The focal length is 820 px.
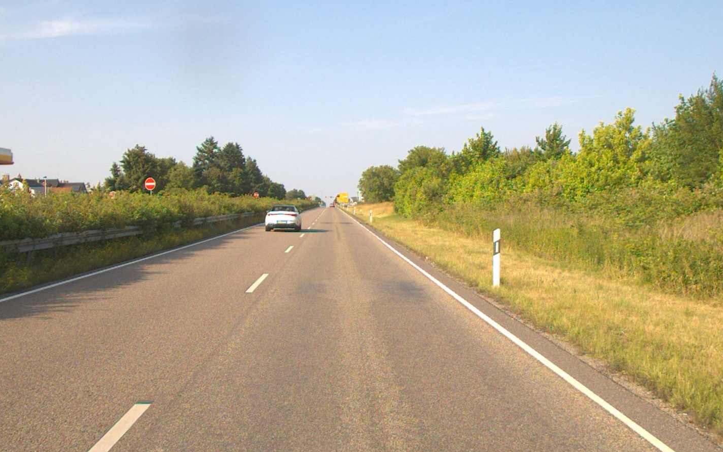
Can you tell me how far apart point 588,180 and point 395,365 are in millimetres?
36672

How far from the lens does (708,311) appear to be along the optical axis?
1275cm

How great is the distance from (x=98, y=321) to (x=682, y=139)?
108 ft

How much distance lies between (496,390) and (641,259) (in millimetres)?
14140

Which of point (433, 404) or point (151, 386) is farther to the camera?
point (151, 386)

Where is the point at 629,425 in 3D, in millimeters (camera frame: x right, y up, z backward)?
(1897, -1346, -5901)

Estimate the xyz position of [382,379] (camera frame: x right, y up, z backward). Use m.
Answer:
(0.19, -1.29, -7.31)

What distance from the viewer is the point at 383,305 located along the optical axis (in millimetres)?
12731

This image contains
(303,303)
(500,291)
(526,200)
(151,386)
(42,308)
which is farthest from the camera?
(526,200)

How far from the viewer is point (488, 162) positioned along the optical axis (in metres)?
54.0

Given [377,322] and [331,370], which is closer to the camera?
[331,370]

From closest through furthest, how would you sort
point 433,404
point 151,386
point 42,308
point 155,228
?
point 433,404 < point 151,386 < point 42,308 < point 155,228

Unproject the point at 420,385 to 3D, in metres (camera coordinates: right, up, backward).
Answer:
(0.51, -1.31, -7.11)

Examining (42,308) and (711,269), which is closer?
(42,308)

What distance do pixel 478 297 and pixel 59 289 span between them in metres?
7.33

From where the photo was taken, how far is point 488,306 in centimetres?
1284

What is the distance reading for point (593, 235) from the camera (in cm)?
2508

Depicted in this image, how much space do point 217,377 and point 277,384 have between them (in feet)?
2.16

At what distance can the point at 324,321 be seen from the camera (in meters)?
11.0

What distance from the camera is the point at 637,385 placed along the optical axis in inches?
297

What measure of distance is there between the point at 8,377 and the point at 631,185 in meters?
31.6

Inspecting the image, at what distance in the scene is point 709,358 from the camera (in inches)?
331

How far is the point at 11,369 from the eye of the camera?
7.65m
